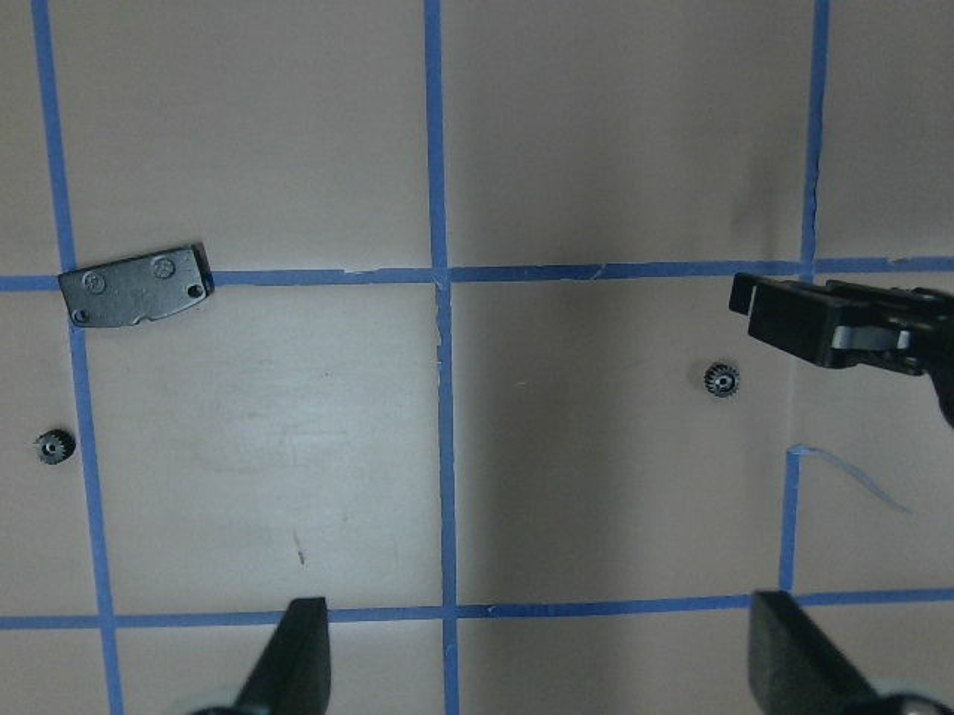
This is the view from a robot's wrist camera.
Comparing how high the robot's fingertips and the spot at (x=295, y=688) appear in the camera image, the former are higher.
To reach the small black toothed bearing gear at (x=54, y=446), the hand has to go left.
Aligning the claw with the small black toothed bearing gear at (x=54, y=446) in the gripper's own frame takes 300 mm to the left and 34 mm down.
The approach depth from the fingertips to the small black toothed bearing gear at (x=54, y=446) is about 296 mm.
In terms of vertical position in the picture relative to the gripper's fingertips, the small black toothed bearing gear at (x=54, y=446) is further up.
